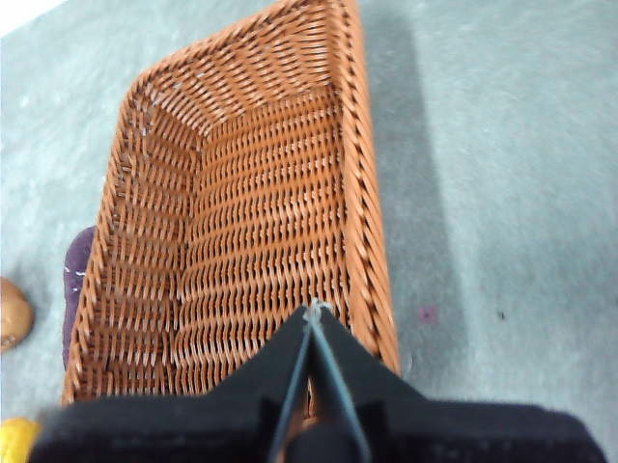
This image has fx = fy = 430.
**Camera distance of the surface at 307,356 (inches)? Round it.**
That's 4 in.

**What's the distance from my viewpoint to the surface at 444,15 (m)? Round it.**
Roughly 0.32 m.

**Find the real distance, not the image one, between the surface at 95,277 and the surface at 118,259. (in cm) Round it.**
My estimate is 2 cm.

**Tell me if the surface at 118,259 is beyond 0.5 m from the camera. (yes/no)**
No

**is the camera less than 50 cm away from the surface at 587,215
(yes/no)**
Yes

